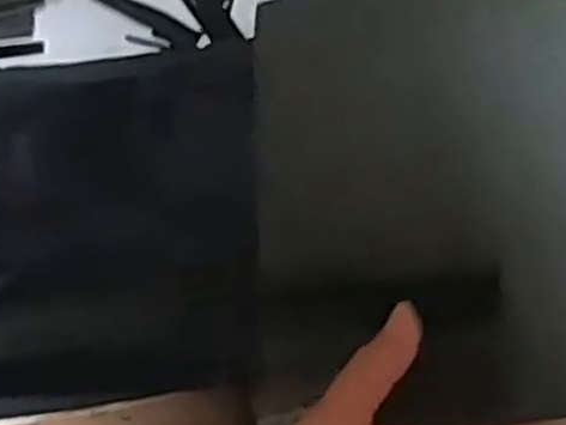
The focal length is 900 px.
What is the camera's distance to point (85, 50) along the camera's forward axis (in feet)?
1.811

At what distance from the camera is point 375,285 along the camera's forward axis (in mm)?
404

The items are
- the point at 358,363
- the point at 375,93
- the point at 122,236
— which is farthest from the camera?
the point at 122,236

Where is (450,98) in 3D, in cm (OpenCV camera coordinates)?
(7.5, -5.1, 40.1)

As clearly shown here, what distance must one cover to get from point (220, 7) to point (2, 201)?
173 mm

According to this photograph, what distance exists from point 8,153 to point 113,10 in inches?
4.32

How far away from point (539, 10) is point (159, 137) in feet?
0.740

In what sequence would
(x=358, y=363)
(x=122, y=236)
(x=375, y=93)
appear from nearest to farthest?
(x=358, y=363) → (x=375, y=93) → (x=122, y=236)

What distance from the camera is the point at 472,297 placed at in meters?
0.394

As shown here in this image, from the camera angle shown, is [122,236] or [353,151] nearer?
[353,151]

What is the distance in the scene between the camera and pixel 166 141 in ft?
1.678

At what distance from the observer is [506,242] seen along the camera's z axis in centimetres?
39.1

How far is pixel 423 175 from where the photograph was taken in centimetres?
40.5

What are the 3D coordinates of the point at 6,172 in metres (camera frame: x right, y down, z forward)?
(-0.157, -0.023, 0.523)

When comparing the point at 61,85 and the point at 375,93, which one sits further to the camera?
the point at 61,85

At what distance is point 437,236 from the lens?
0.401m

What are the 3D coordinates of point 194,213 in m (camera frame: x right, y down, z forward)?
(-0.048, 0.000, 0.501)

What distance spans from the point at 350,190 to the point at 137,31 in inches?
8.30

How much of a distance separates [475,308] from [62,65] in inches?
11.72

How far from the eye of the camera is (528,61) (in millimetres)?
392

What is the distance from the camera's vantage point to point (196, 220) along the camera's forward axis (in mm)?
500

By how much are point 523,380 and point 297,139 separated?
14.7 centimetres

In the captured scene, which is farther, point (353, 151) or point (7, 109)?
point (7, 109)
